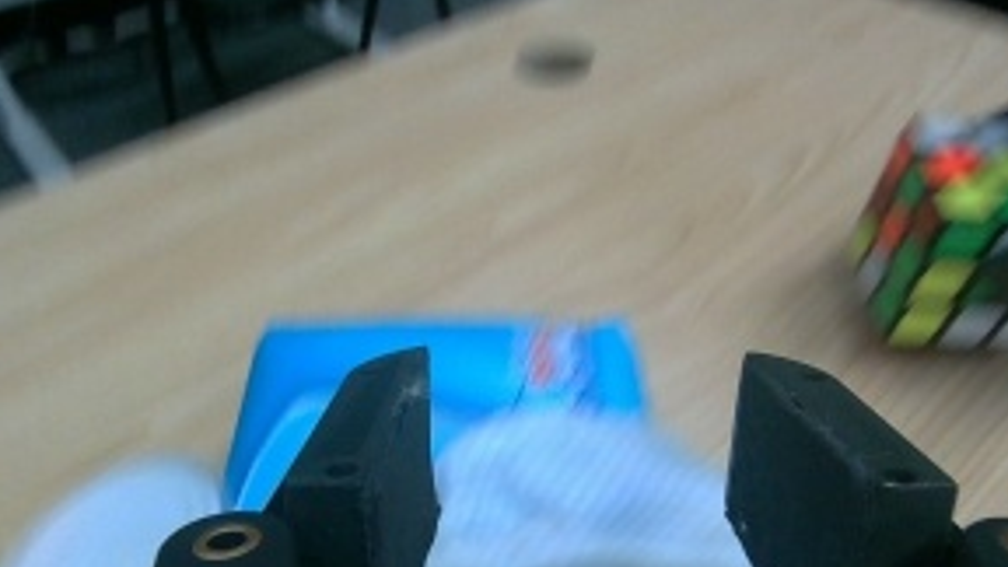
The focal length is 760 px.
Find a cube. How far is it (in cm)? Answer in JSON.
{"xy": [985, 180], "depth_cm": 24.7}
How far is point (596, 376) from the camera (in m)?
0.215
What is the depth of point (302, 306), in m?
0.331
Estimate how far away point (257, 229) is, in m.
0.370
